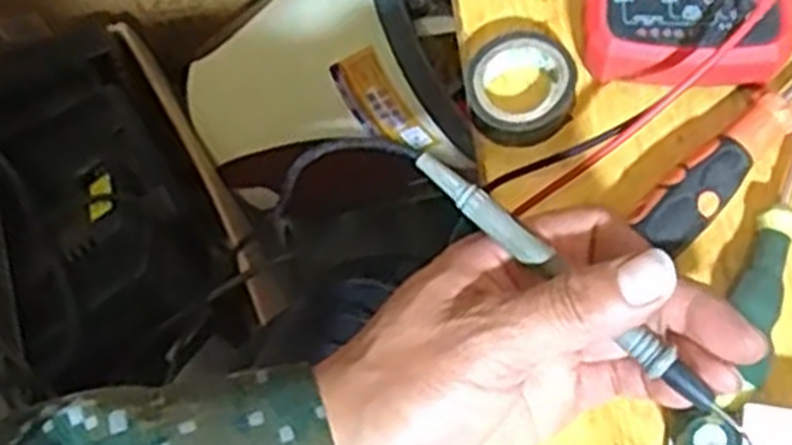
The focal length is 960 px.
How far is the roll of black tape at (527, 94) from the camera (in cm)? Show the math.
Opposite edges: (520, 26), (520, 147)
Physical size ≈ 5.1 cm
Apparent size = 147 - 26 = 121 px
Depth = focal length × physical size / apparent size = 960 × 5.1 / 121 = 40.5 cm
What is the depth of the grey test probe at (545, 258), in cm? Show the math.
Opposite edges: (421, 154), (744, 435)
Physical size ≈ 14.4 cm
Apparent size = √((744 - 421)² + (435 - 154)²) = 428 px
Depth = focal length × physical size / apparent size = 960 × 14.4 / 428 = 32.3 cm
